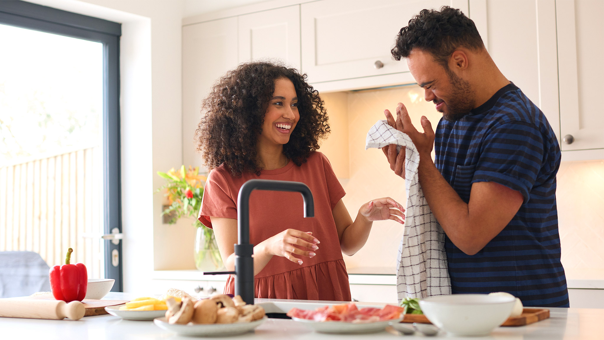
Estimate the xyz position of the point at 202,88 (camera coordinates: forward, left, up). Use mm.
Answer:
(3135, 563, 458)

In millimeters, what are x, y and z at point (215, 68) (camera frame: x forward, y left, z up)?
(3100, 486, 569)

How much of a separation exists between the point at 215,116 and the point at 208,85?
1.38 meters

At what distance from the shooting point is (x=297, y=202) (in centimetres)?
167

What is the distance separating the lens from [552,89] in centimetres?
232

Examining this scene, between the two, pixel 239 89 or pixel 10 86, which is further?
pixel 10 86

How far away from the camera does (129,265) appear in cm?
307

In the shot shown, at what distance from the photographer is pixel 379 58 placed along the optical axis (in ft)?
8.64

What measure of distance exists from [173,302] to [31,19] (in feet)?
7.74

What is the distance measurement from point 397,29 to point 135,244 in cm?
180

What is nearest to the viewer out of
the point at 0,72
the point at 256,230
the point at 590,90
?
the point at 256,230

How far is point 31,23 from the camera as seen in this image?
2.75 metres

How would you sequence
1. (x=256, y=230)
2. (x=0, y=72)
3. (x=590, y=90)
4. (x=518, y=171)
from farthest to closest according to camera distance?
(x=0, y=72) > (x=590, y=90) > (x=256, y=230) > (x=518, y=171)

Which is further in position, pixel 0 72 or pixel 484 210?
pixel 0 72

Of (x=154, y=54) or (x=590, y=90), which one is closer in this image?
(x=590, y=90)

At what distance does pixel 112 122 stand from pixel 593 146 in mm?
2406

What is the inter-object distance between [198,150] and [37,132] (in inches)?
53.2

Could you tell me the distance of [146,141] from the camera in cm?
304

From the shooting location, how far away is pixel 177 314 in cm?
90

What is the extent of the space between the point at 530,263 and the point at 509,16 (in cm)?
148

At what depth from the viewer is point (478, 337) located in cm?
86

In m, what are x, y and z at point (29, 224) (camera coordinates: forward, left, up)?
(2.75, 1.35, -0.27)

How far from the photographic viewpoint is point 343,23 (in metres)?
2.72
